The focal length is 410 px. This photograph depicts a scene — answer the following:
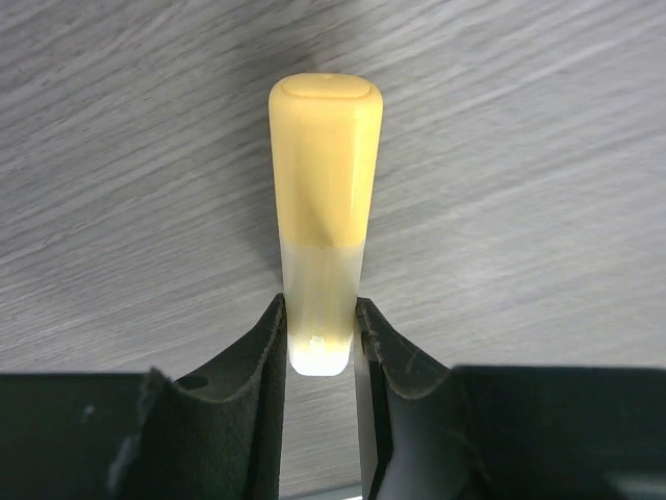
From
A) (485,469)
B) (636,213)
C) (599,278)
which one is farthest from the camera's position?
(599,278)

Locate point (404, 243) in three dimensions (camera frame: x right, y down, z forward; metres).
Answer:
(0.025, -0.003, 0.147)

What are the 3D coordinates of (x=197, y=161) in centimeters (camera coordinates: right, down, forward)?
(-4.0, -2.7, 12.0)

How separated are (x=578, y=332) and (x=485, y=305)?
2.25 inches

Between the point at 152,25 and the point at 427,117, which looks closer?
the point at 152,25

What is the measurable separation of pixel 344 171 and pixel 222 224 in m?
0.057

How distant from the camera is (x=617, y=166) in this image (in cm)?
13.1

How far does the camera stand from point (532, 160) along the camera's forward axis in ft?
0.417

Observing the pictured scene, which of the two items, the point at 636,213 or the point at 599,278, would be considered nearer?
the point at 636,213

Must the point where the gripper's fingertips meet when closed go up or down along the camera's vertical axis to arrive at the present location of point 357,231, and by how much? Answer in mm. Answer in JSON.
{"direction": "up", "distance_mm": 24}

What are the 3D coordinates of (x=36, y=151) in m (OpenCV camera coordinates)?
(-0.084, -0.028, 0.114)

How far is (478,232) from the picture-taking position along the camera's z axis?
0.146m

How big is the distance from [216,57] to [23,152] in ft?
0.208

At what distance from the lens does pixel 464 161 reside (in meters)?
0.126

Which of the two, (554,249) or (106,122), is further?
(554,249)

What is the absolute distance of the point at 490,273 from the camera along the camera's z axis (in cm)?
16.1

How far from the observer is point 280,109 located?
0.089 metres

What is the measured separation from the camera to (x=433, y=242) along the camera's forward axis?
0.484 feet

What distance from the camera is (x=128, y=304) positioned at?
159 mm

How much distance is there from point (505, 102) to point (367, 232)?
0.191 ft

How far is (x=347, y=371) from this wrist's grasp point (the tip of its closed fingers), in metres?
0.066

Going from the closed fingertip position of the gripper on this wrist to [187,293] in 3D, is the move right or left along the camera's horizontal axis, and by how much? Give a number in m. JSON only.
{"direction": "left", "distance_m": 0.053}

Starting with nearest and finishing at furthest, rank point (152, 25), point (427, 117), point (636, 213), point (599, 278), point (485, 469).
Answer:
1. point (485, 469)
2. point (152, 25)
3. point (427, 117)
4. point (636, 213)
5. point (599, 278)

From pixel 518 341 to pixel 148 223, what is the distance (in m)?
0.169

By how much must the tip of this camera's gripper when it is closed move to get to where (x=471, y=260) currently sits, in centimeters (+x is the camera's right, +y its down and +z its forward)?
(5.6, -1.5, 0.6)

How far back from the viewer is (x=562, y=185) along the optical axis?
13.5cm

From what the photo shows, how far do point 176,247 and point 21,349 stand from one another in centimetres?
9.6
